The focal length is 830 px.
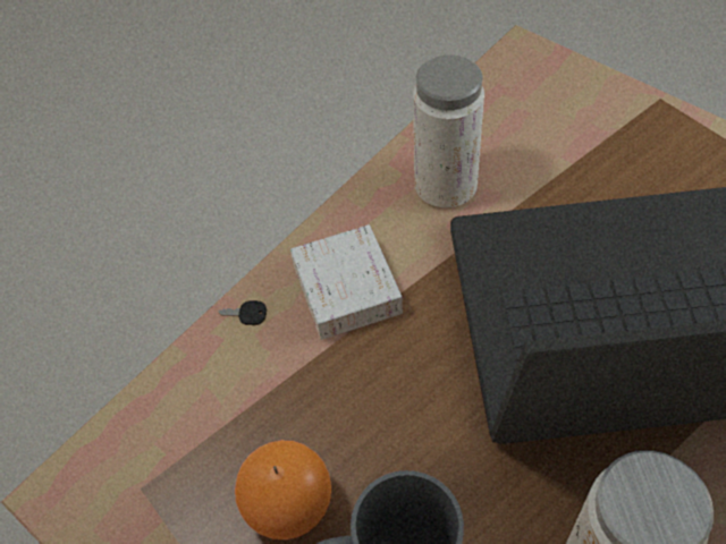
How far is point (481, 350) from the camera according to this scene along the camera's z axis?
2.249 ft

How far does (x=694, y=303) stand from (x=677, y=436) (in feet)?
0.39

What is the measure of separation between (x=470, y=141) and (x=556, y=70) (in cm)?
22.9

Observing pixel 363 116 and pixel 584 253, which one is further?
pixel 363 116

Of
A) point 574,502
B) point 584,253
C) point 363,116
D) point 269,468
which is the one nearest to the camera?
point 269,468

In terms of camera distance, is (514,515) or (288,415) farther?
(288,415)

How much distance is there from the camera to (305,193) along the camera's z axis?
1.79 m

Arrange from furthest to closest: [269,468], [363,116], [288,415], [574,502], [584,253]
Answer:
[363,116]
[584,253]
[288,415]
[574,502]
[269,468]

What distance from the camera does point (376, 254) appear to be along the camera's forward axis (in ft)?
2.39

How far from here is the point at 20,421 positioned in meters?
1.51

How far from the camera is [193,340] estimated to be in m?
0.72

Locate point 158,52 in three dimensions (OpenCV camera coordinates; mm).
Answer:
(-512, -549, 2081)

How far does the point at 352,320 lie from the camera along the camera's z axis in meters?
0.70

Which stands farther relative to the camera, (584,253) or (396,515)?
(584,253)

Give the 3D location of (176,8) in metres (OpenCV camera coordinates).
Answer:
(-0.488, -0.690, 2.179)

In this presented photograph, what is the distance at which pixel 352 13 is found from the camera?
2124 mm

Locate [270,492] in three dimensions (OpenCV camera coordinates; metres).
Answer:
(-0.064, 0.152, 0.574)

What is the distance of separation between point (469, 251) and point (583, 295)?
10.7 cm

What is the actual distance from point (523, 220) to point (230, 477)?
34.3 centimetres

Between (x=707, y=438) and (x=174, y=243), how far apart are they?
4.212 ft

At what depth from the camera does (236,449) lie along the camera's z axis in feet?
2.17

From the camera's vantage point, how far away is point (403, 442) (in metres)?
0.66

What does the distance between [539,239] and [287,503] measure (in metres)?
0.33
